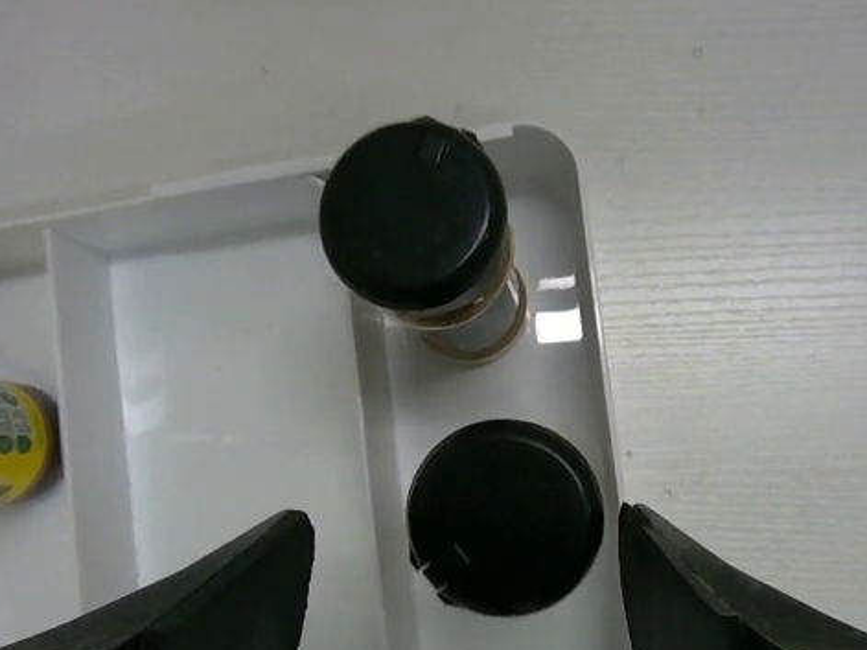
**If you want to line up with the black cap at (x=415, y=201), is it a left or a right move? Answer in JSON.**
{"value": "left"}

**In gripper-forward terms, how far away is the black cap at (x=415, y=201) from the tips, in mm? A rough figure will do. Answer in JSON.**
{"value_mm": 53}

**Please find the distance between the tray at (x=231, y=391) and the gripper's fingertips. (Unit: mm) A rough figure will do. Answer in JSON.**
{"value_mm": 148}

